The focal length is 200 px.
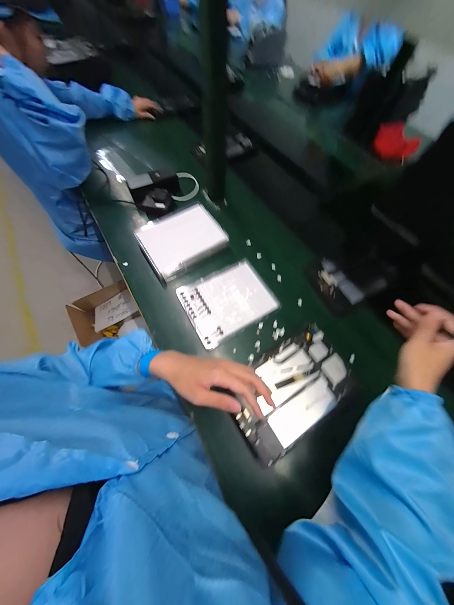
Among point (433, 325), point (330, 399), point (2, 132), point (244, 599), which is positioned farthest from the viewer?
point (2, 132)

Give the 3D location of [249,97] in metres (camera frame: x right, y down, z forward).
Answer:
(0.139, -1.269, 1.263)

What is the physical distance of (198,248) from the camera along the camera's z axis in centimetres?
54.8

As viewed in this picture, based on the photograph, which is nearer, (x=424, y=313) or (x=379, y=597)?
(x=379, y=597)

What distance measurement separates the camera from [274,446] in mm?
355

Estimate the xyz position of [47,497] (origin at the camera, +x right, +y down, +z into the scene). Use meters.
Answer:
(-0.144, 0.156, 0.163)

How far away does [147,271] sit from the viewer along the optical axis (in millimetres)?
554

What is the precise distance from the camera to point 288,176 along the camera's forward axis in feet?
2.672

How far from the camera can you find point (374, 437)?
11.53 inches

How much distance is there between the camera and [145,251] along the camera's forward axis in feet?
1.779

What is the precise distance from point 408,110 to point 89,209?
52.23 inches

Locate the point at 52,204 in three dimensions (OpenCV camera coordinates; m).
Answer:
(-0.664, -0.375, 0.776)

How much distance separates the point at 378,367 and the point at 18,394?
69.4 cm

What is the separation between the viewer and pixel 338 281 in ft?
1.766

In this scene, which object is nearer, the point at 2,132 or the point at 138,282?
the point at 138,282

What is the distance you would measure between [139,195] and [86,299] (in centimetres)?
55.8

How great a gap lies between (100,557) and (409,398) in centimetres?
38.1

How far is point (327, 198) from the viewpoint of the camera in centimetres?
75.2

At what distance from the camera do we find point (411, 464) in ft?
0.845

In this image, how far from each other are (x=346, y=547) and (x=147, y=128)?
1328 millimetres

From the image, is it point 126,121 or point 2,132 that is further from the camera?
point 126,121

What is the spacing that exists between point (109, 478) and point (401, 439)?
0.352 metres

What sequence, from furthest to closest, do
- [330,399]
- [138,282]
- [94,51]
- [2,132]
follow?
[94,51], [2,132], [138,282], [330,399]
